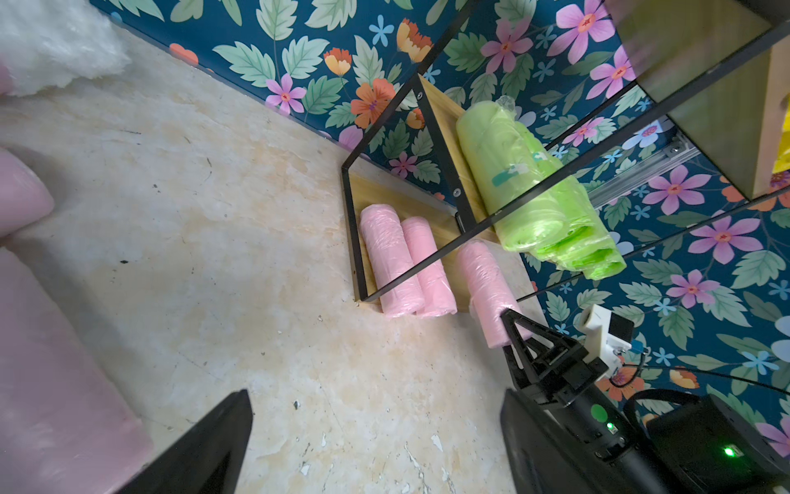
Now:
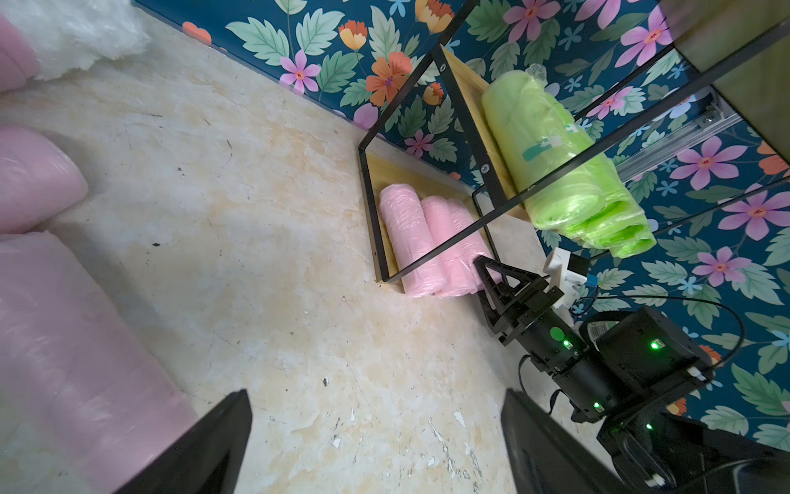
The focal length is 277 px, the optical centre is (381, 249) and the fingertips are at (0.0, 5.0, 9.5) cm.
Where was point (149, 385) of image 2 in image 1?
[102, 410]
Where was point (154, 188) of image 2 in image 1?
[126, 205]
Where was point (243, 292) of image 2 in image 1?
[214, 311]
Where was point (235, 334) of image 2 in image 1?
[202, 355]
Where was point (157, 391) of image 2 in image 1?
[110, 416]
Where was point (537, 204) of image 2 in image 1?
[505, 228]
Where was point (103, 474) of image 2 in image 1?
out of view
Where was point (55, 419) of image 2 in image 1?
out of view
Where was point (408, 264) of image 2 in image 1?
[386, 283]
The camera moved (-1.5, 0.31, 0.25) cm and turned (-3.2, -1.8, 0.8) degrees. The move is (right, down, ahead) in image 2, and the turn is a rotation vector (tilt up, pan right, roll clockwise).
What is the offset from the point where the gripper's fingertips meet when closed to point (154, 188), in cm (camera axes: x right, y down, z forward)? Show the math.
In image 1: (126, 205)
Lens distortion: small
With the camera's turn undone = (126, 205) rotated by (3.2, 1.8, -0.8) degrees = (139, 194)
Parallax in x = 139 - 154 = -15 px
Pixels from centre = 139 - 381 = -242 px
Depth = (focal length · move right - pixels from centre · move ahead) / parallax = (277 · (-1.5) - (-242) · 0.25) / (-15) = (-415.5 - (-60.5)) / (-15) = -355 / (-15) = 23.7 cm
Right of the camera ≈ -19.5 cm
Down from the camera ≈ -4.9 cm
Offset = (right, down, depth) - fingertips = (-19.5, -4.9, 23.7) - (0.0, 5.0, 9.5) = (-19.5, -9.9, 14.2) cm
Would the fingertips close on that exact spot? no
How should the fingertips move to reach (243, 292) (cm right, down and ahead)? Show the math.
In image 1: (214, 311)
Lens distortion: small
With the camera's turn undone = (214, 311) rotated by (3.2, 1.8, -0.8) degrees = (228, 296)
Parallax in x = 228 - 243 = -15 px
Pixels from centre = 228 - 381 = -153 px
Depth = (focal length · move right - pixels from centre · move ahead) / parallax = (277 · (-1.5) - (-153) · 0.25) / (-15) = (-415.5 - (-38.25)) / (-15) = -377.25 / (-15) = 25.1 cm
Right of the camera ≈ -12.6 cm
Down from the camera ≈ 3.7 cm
Offset = (right, down, depth) - fingertips = (-12.6, 3.7, 25.1) - (0.0, 5.0, 9.5) = (-12.6, -1.3, 15.6) cm
Would the fingertips close on that exact spot? no
